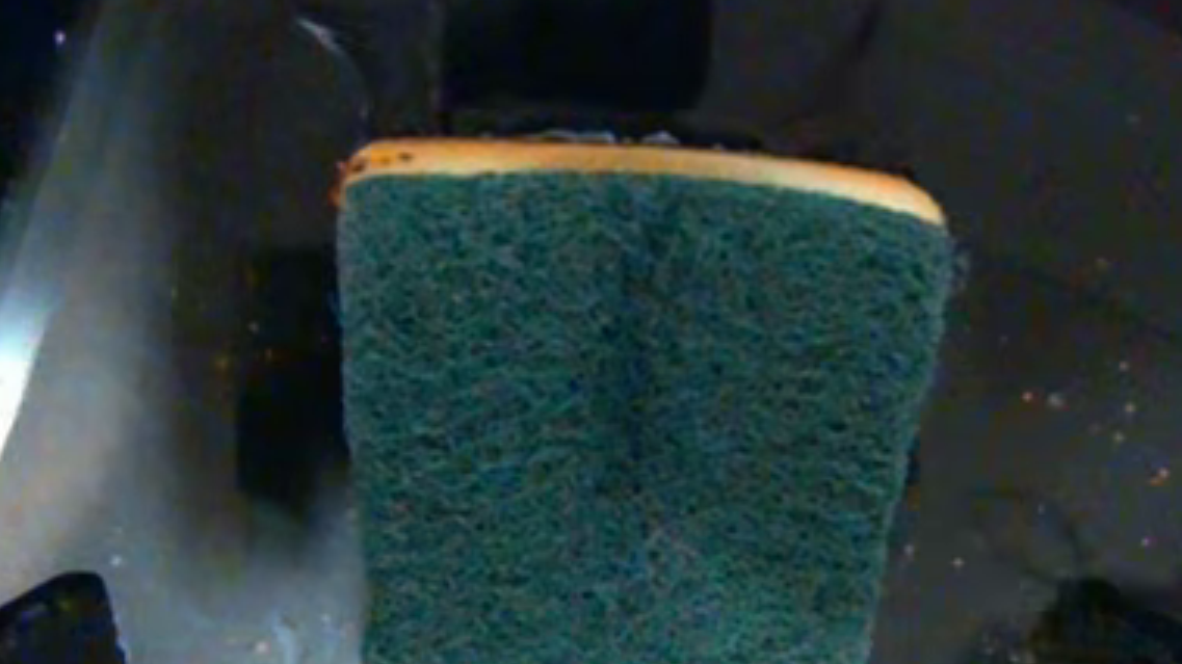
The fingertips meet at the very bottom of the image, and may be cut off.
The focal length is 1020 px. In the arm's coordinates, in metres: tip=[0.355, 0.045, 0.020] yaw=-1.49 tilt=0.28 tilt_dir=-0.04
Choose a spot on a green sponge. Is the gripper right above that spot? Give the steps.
Green sponge: at (644, 338)
Where the gripper would land: (565, 627)
Gap right in the picture ≈ 0.006 m
Gap up in the picture ≈ 0.029 m
Picture right, in the arm's axes = (cos(yaw), sin(yaw)) = (cos(-1.49), sin(-1.49)) = (0.081, -0.997)
Picture up, in the arm's axes = (-sin(yaw), cos(yaw)) = (0.997, 0.081)
Move = gap right × picture right + gap up × picture up = 0.006 × (0.081, -0.997) + 0.029 × (0.997, 0.081) = (0.029, -0.004) m
Goal = tip + move = (0.355, 0.045) + (0.029, -0.004) = (0.384, 0.041) m
Length of the move = √(0.029² + (-0.004)²) = 0.029 m
Lined up (within 0.02 m)? 0.029 ≥ 0.02, so no
